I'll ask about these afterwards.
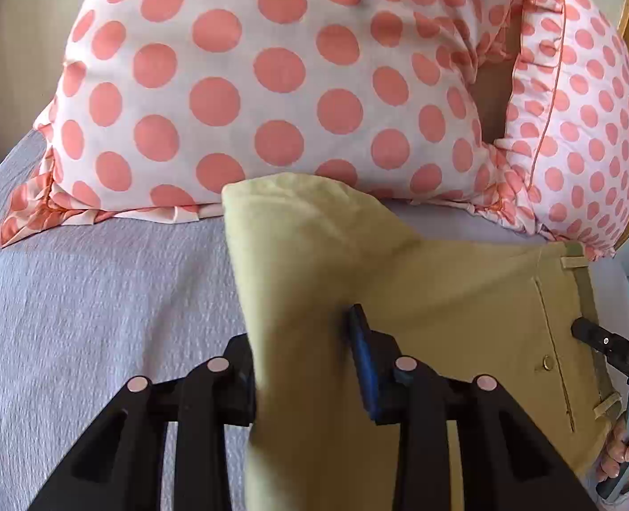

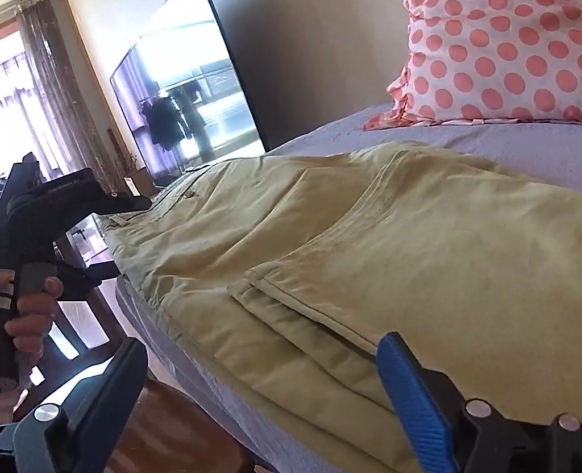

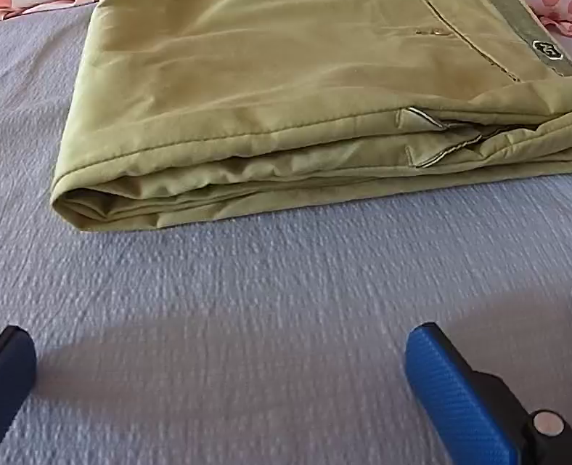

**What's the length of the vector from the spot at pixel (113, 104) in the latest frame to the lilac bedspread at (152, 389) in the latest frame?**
~9.8 cm.

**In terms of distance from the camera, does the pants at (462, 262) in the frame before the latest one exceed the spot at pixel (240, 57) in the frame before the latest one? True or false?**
False.

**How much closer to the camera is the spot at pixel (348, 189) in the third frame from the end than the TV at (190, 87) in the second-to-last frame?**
92.2 cm.

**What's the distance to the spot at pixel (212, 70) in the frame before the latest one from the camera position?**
~92.1 cm.

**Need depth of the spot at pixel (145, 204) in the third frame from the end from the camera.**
~15.4 cm.

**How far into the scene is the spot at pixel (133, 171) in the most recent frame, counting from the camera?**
~12.7 cm.

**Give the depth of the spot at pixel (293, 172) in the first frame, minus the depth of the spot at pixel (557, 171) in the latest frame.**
-4.0 cm.

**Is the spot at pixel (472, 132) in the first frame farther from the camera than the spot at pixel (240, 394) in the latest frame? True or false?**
True.

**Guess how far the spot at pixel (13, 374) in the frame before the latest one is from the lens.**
~16.3 cm.

